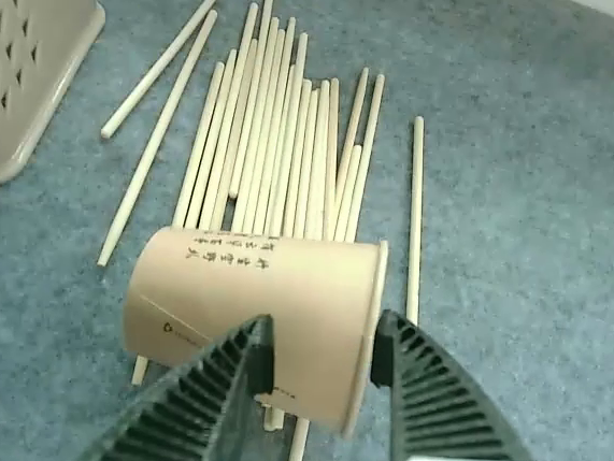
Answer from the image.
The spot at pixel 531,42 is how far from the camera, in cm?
38.0 centimetres
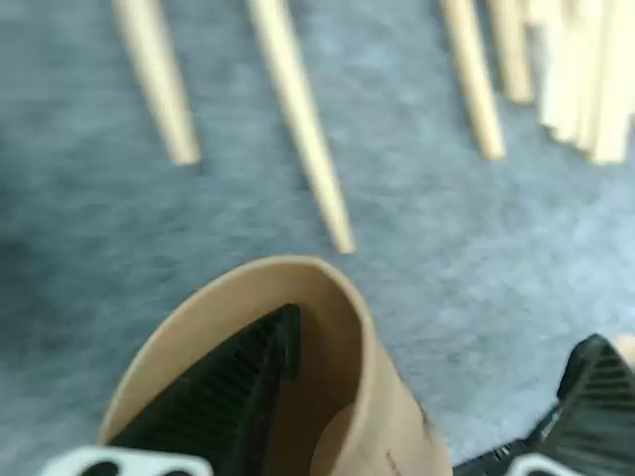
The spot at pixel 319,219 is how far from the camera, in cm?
13.1 centimetres
